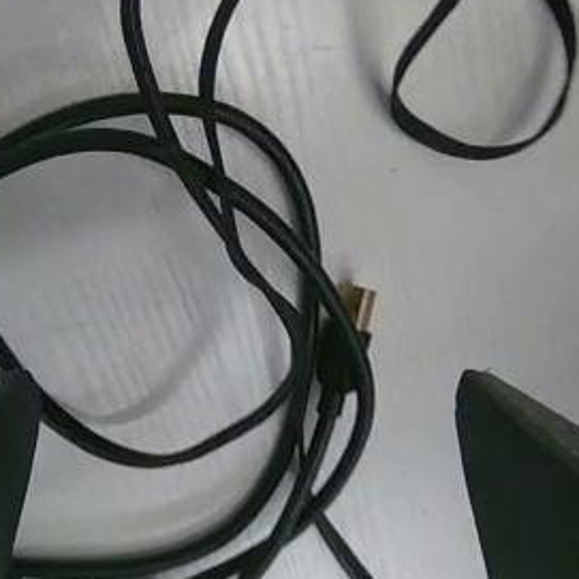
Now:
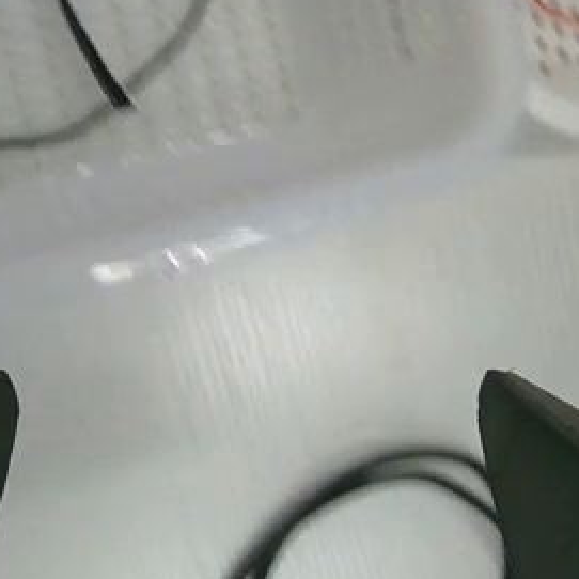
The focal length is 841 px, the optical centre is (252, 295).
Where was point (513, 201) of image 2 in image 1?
out of view
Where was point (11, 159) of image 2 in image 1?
out of view
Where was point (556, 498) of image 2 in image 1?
on the gripper
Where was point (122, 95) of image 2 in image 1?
out of view
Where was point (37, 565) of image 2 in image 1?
out of view
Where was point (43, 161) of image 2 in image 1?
out of view
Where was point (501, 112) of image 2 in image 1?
out of view
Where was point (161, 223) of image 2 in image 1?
out of view
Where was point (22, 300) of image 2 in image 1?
out of view
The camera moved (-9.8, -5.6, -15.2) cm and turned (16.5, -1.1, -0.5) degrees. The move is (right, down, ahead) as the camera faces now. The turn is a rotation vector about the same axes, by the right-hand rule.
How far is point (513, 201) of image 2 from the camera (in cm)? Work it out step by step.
Match in image 1: out of view, so can't triangulate
Depth by eye ≈ 39.6 cm
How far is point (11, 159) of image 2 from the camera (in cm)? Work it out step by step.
Match in image 1: out of view, so can't triangulate
Depth by eye ≈ 33.6 cm
